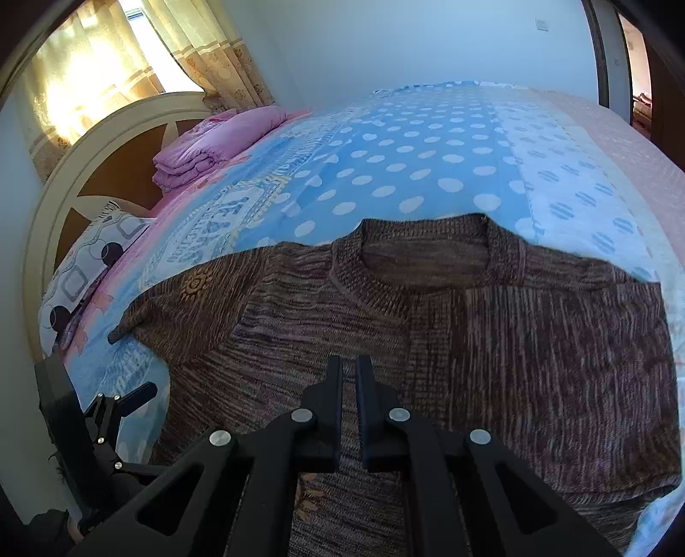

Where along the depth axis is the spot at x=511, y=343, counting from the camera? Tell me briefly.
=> Looks like 14.0 centimeters.
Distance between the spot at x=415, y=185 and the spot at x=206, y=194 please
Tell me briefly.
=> About 56.8 centimeters, straight-line.
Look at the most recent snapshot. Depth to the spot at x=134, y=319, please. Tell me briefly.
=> Looks like 29.4 centimeters.
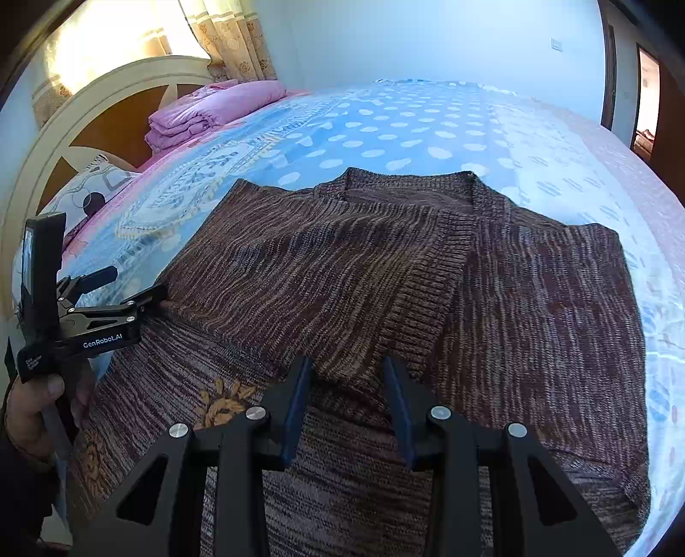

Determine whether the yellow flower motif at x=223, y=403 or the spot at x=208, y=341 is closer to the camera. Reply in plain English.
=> The yellow flower motif at x=223, y=403, by the look of it.
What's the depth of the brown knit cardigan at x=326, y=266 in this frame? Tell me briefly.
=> Somewhere near 15.9 centimeters.
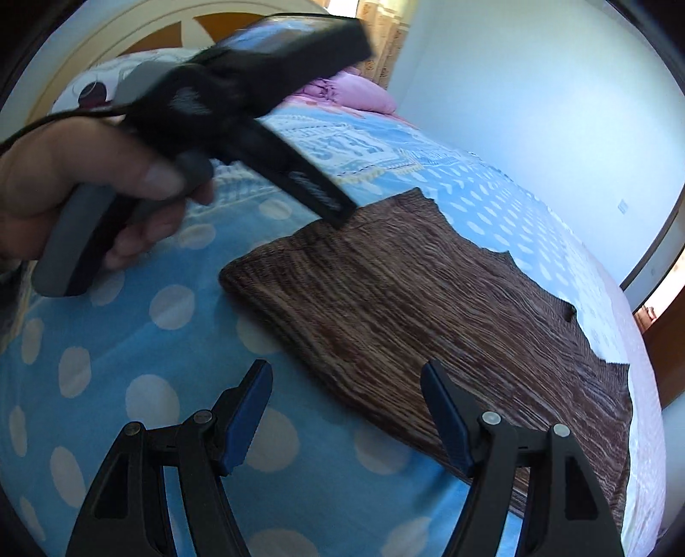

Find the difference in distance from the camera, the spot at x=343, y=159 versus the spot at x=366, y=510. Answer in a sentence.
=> The gap is 24.9 centimeters.
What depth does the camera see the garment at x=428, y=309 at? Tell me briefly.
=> 17.0 centimeters.
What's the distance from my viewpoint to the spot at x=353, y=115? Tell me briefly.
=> Looks like 64.8 centimeters.
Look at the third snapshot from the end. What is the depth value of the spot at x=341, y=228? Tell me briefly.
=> Somewhere near 29.2 centimeters.
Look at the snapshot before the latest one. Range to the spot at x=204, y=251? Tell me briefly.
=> 20.9 centimeters or so.
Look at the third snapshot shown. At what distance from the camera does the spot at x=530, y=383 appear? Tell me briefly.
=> Roughly 14.0 centimeters.
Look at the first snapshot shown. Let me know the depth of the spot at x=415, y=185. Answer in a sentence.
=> Its depth is about 30.0 centimeters.
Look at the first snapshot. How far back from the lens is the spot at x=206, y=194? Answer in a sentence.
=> I'd estimate 59.9 centimeters.
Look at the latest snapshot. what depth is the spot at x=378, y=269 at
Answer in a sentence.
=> The camera is 18.5 centimeters from the spot at x=378, y=269.
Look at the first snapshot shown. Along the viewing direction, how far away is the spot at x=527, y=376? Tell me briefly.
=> Roughly 12.4 centimeters from the viewpoint.
